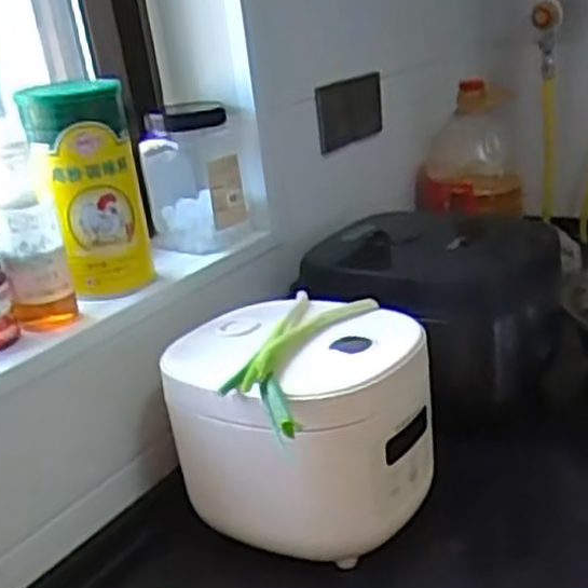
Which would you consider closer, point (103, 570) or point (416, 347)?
point (416, 347)

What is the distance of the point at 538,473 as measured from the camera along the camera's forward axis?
3.111ft

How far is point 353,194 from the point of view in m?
1.184

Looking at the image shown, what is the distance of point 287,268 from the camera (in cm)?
105.7

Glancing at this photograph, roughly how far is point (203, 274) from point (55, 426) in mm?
237

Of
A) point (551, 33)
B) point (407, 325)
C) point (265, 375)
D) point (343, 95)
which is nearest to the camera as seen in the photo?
point (265, 375)

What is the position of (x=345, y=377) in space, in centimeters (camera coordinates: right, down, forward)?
(4.4, 7.2, 70.3)

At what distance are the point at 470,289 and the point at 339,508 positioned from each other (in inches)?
12.04

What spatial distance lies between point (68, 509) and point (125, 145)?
1.178 feet

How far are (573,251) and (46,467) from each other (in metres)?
0.913

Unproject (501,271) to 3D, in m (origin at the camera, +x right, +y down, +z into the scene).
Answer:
(0.235, -0.025, 0.933)

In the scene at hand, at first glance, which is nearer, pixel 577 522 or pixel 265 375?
pixel 265 375

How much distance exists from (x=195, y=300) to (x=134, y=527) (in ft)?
0.807

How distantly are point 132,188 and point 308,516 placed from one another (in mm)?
370

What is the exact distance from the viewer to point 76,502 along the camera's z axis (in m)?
0.817

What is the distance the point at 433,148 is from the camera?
1.347m

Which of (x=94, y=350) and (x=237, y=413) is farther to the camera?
(x=94, y=350)

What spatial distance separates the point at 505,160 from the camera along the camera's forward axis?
1330mm

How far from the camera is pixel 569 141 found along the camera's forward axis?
1.583m

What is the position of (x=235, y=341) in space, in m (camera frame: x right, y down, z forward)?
(-0.055, 0.047, 0.802)

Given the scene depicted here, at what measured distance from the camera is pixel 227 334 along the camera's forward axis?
2.677 ft

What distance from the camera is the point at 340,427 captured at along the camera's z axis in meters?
0.695

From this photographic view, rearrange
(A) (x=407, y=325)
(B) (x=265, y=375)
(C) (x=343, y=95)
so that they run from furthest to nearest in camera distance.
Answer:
1. (C) (x=343, y=95)
2. (A) (x=407, y=325)
3. (B) (x=265, y=375)
